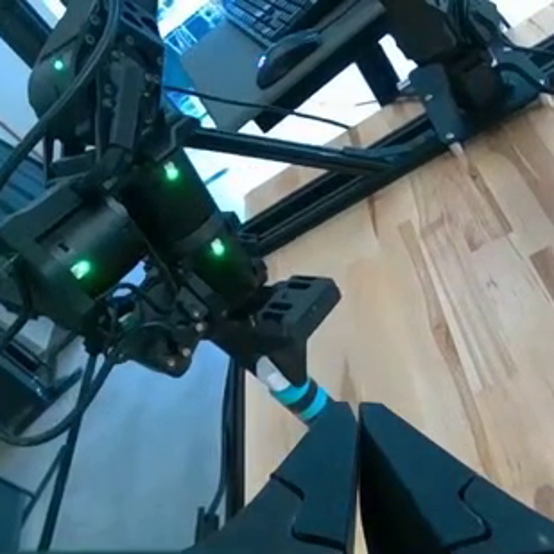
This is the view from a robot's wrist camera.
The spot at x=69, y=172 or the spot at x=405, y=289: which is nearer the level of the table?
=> spot at x=405, y=289
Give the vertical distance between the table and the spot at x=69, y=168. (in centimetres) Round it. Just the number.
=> 31
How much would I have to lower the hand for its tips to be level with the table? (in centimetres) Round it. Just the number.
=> 30
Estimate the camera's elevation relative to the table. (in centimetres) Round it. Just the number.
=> 38
